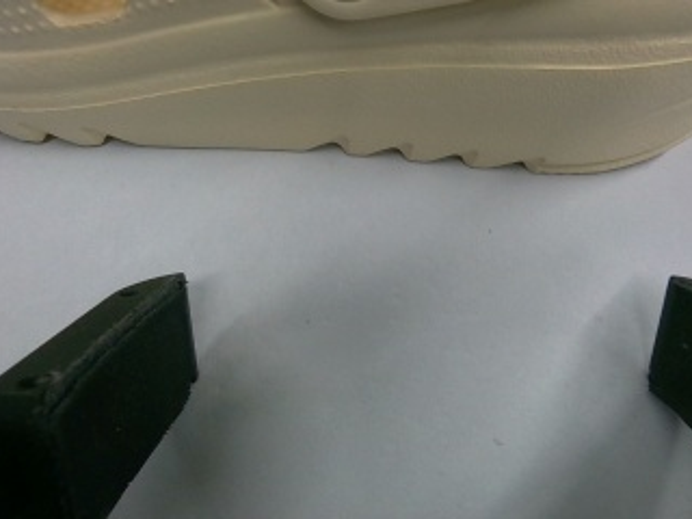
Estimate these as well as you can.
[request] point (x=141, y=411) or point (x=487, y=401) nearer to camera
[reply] Point (x=141, y=411)
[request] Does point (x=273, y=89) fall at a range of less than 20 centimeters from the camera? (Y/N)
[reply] Y
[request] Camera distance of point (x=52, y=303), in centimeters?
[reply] About 11.5 centimeters
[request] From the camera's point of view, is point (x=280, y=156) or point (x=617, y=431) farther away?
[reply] Point (x=280, y=156)
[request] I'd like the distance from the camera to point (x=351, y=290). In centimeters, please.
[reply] About 11.0 centimeters
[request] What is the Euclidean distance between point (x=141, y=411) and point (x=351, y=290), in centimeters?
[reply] About 5.1 centimeters
